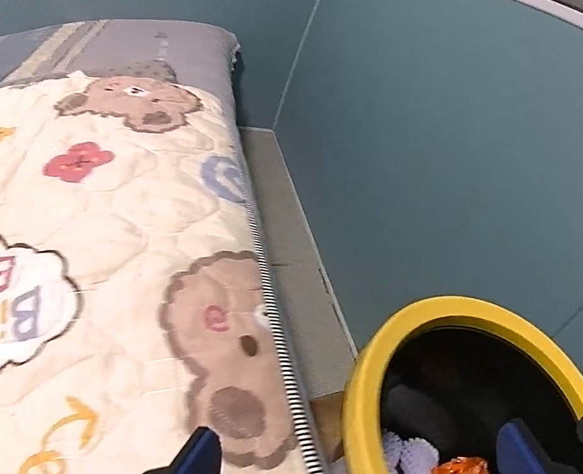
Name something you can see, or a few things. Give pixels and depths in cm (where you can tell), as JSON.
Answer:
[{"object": "bear-print quilt", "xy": [43, 249], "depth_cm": 30.5}, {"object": "blue wall", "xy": [485, 148], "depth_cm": 56.5}, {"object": "purple foam net", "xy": [416, 464]}, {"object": "narrow grey floor strip", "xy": [289, 237], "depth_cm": 122.6}]

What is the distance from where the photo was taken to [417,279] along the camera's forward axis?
2.353 feet

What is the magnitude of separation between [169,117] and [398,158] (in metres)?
0.493

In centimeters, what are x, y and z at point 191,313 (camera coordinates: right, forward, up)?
(-7.6, 28.5, -5.5)

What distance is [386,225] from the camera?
835 millimetres

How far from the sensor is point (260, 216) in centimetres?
127.8

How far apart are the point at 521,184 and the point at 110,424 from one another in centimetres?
56.5

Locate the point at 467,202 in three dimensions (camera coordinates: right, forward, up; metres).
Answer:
(0.286, 0.599, 0.066)

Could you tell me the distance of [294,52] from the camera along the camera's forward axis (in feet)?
5.096

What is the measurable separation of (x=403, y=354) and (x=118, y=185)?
330mm

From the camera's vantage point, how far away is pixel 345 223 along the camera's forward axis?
40.27 inches

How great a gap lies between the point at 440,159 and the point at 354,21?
2.199 feet

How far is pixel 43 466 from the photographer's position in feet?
0.574

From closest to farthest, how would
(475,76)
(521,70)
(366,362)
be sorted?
(366,362), (521,70), (475,76)

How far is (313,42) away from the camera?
140.0cm

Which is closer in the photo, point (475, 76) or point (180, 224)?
point (180, 224)

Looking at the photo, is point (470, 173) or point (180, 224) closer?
point (180, 224)

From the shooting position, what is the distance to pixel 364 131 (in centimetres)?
96.0
